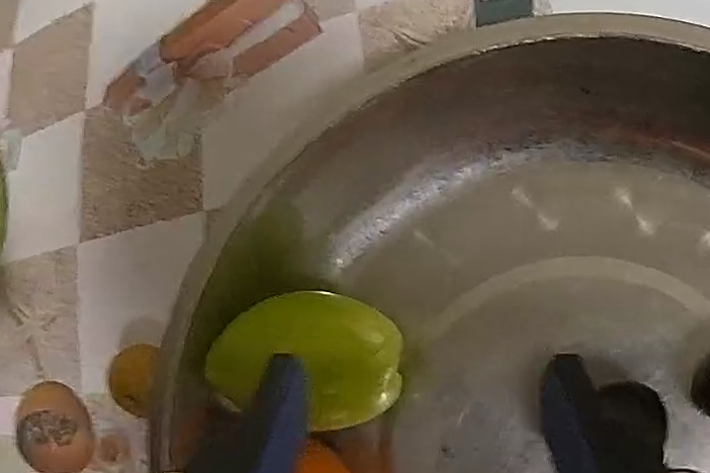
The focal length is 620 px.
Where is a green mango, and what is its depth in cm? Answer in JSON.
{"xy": [347, 345], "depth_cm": 15.8}
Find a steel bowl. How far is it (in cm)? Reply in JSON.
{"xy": [616, 189], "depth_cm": 17.4}
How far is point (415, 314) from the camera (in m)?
0.18
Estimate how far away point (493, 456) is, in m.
0.17
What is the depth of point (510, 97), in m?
0.17
